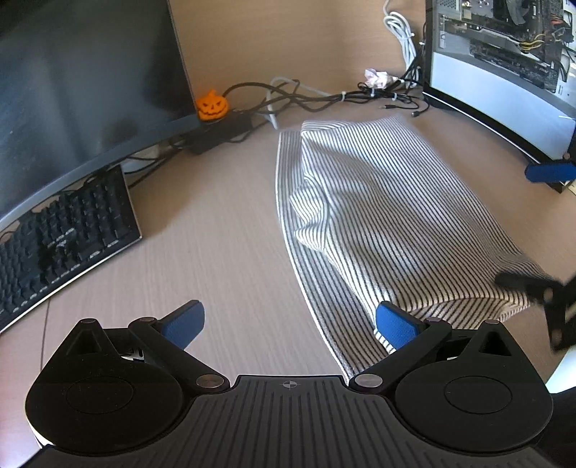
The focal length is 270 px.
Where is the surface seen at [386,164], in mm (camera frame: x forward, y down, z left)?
(272, -78, -106)

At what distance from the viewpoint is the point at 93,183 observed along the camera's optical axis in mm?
288

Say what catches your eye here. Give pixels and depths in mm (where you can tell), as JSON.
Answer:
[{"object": "black keyboard", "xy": [61, 238], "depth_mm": 251}, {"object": "dark monitor", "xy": [83, 83], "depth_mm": 185}, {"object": "open computer case", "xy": [504, 54]}, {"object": "light wooden desk", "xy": [216, 252], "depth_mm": 261}]

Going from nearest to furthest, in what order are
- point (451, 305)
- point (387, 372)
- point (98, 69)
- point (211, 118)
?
point (387, 372) → point (451, 305) → point (98, 69) → point (211, 118)

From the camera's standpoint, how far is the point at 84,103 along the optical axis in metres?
0.20

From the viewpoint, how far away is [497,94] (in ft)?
1.01

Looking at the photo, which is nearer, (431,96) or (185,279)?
(185,279)

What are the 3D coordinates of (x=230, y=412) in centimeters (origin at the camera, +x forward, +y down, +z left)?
(4.7, 3.7, 1.2)

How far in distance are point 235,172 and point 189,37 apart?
0.26 meters

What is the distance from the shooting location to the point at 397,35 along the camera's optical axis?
0.42 m

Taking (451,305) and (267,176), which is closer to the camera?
(451,305)

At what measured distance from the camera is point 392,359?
2.66 inches

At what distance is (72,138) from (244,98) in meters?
0.31

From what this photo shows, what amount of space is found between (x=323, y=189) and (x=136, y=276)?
0.21m

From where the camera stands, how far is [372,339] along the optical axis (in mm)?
181

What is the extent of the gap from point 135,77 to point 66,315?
0.892ft

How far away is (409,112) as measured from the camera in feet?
1.45

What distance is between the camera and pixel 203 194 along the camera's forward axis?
328 millimetres
